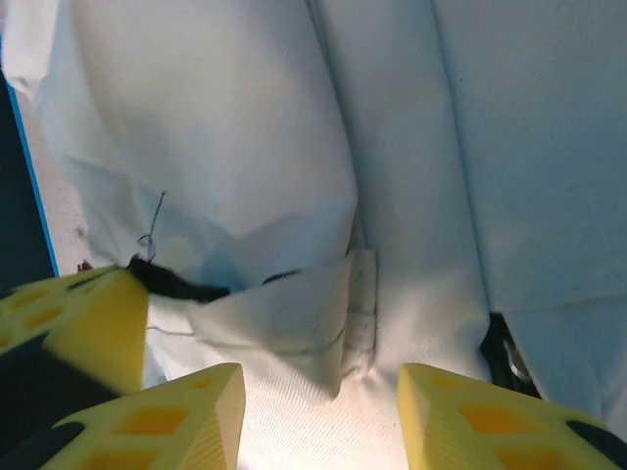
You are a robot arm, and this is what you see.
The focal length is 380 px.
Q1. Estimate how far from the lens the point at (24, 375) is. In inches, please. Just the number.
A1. 3.6

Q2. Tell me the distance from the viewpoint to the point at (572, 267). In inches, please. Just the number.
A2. 4.1

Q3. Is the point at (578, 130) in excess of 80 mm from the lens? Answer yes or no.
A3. Yes

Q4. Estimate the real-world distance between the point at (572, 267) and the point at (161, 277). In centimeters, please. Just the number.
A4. 13.2

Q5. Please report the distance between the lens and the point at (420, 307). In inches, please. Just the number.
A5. 4.8

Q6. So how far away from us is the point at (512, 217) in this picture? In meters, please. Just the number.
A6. 0.109

